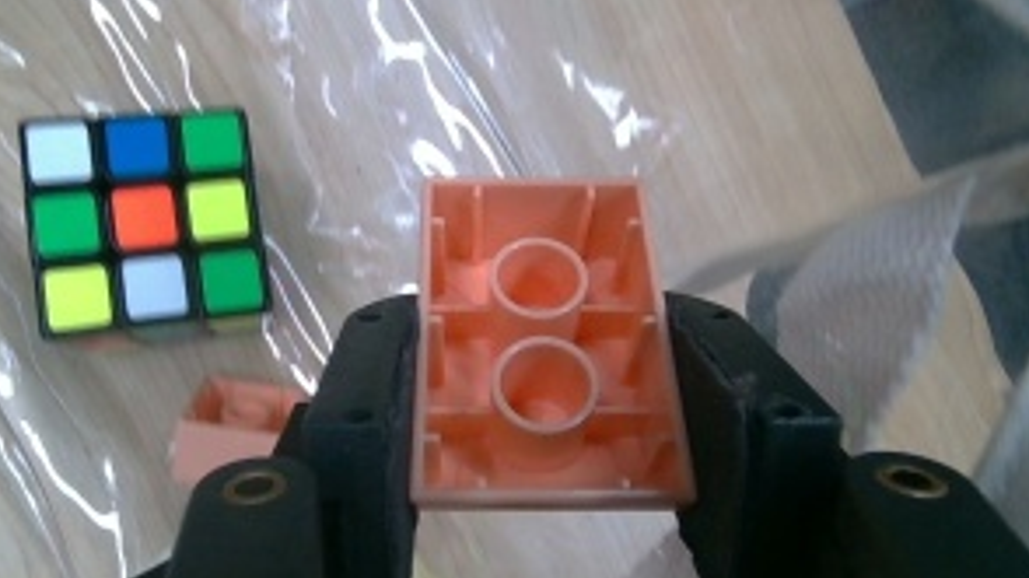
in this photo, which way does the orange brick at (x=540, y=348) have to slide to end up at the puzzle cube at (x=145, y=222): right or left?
Left
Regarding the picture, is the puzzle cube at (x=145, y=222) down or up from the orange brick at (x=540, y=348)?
Up
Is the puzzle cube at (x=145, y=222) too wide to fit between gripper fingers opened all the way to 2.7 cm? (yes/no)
Yes
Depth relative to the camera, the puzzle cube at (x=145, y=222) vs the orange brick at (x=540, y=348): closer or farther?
Farther
